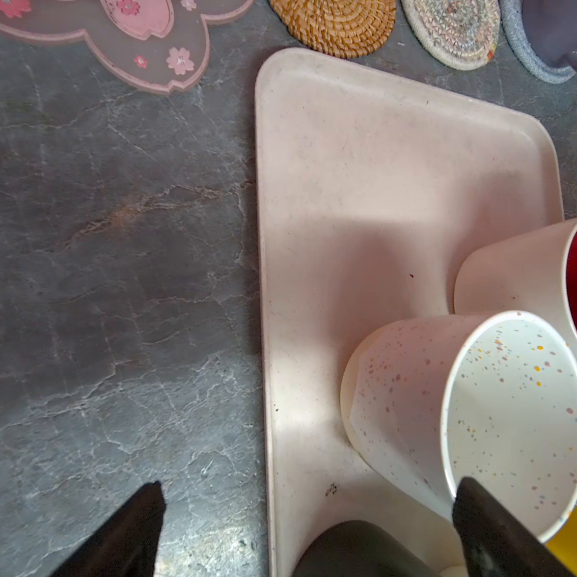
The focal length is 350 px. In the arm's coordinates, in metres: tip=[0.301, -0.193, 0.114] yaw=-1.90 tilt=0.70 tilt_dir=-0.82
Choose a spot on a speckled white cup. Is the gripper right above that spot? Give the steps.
Speckled white cup: at (485, 413)
Going straight down, the gripper lands at: (234, 427)
Error right in the picture ~ 0.135 m
Error up in the picture ~ 0.006 m
Picture right, in the arm's axes = (cos(yaw), sin(yaw)) = (cos(-1.90), sin(-1.90)) = (-0.323, -0.946)
Picture up, in the arm's axes = (-sin(yaw), cos(yaw)) = (0.946, -0.323)
Move = error right * picture right + error up * picture up = 0.135 * (-0.323, -0.946) + 0.006 * (0.946, -0.323) = (-0.038, -0.130) m
Target = tip + move = (0.301, -0.193) + (-0.038, -0.130) = (0.263, -0.323) m
Length of the move = sqrt((-0.038)**2 + (-0.130)**2) = 0.135 m
Lined up (within 0.02 m)? 0.135 >= 0.02, so no
